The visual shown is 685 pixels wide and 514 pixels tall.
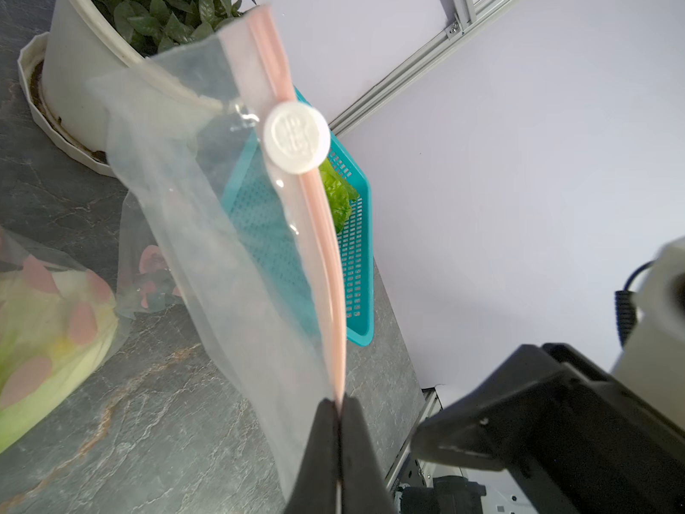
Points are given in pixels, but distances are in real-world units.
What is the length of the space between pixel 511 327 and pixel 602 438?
0.634 meters

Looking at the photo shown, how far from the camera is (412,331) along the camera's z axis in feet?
2.538

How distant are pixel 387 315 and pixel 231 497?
1.596 feet

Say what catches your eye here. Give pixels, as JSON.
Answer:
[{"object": "zipper bag", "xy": [206, 223]}, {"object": "round white slider", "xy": [296, 135]}]

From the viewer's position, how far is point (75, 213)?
26.1 centimetres

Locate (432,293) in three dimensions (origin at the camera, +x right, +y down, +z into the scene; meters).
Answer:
(0.226, 0.085, 0.743)

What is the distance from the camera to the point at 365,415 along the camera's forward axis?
0.511m

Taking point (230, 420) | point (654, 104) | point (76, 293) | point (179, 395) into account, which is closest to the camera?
point (76, 293)

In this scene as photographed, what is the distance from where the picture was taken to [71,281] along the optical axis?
0.583 feet

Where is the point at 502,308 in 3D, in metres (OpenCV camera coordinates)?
(0.363, 0.110, 0.674)

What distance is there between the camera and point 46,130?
256 mm

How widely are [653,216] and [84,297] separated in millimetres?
828

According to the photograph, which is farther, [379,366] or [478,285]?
[478,285]

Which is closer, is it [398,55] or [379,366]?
[379,366]

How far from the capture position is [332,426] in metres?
0.080

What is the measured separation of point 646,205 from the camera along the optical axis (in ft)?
1.810

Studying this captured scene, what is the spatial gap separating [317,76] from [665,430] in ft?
2.314

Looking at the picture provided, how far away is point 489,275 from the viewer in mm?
681
